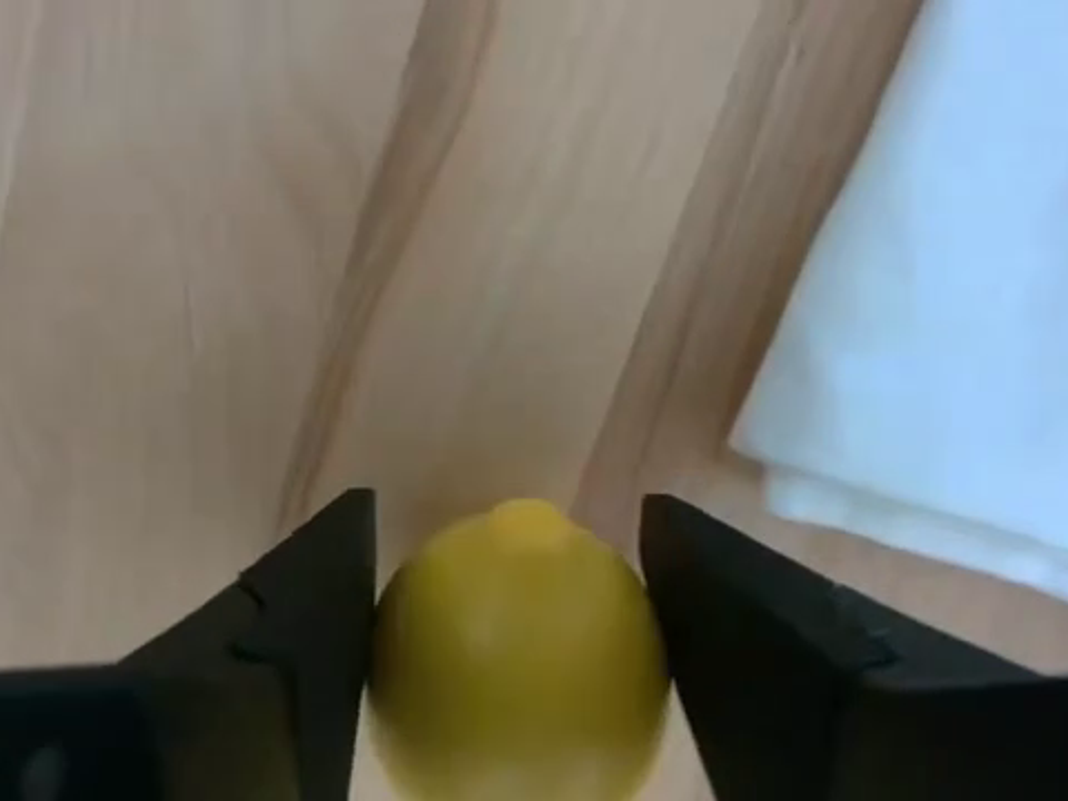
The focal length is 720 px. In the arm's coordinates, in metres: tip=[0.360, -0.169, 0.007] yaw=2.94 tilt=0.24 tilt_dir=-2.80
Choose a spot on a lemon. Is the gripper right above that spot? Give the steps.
Lemon: at (521, 666)
Where the gripper would land: (526, 533)
Offset right in the image ≈ -0.009 m
Offset up in the image ≈ -0.005 m
Image right, in the arm's axes = (cos(yaw), sin(yaw)) = (cos(2.94), sin(2.94)) = (-0.980, 0.200)
Image up, in the arm's axes = (-sin(yaw), cos(yaw)) = (-0.200, -0.980)
Move = offset right × image right + offset up × image up = -0.009 × (-0.980, 0.200) + (-0.005) × (-0.200, -0.980) = (0.010, 0.003) m
Goal = tip + move = (0.360, -0.169) + (0.010, 0.003) = (0.370, -0.166) m
Distance to move = √(0.010² + 0.003²) = 0.010 m
Lined up (within 0.02 m)? 0.010 < 0.02, so yes
